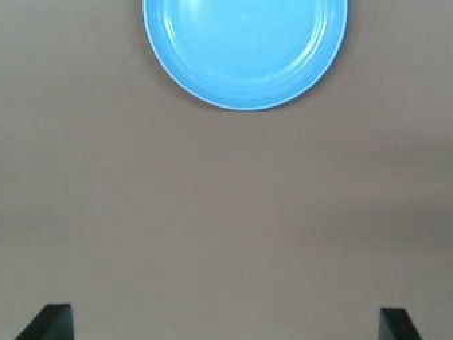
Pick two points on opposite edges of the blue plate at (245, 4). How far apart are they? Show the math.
True size: about 19.7 cm
Opposite edges: (144, 6), (346, 6)
Size in pixels = 346 - 144 = 202 px
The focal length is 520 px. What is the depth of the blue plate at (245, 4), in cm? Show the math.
Distance from the camera = focal length * true size / size in pixels = 520 * 19.7 / 202 = 50.7 cm
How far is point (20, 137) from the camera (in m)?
0.547
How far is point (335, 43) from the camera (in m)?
0.519
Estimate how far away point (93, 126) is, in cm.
54.6
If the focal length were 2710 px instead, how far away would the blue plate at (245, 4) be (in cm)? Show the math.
Distance from the camera = focal length * true size / size in pixels = 2710 * 19.7 / 202 = 264.3 cm
